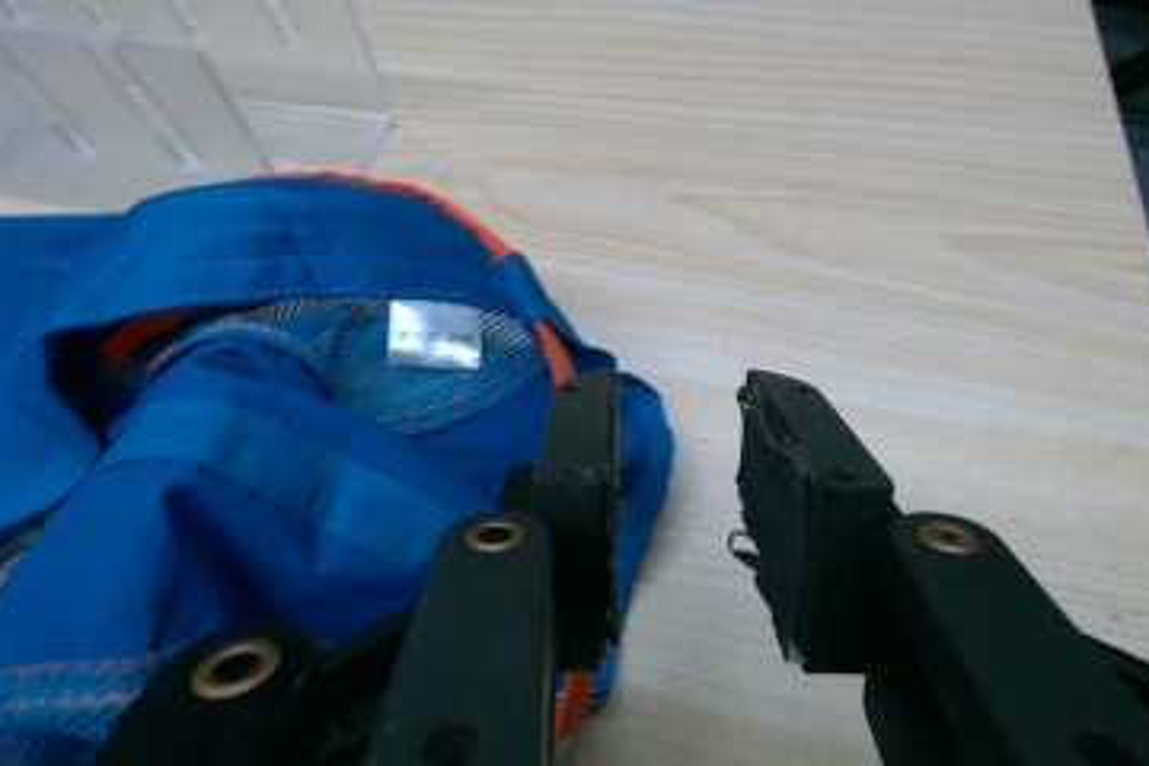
<question>Check whether the width of the white label at (435, 336) is under 6 centimeters. True or false?</question>
<answer>true</answer>
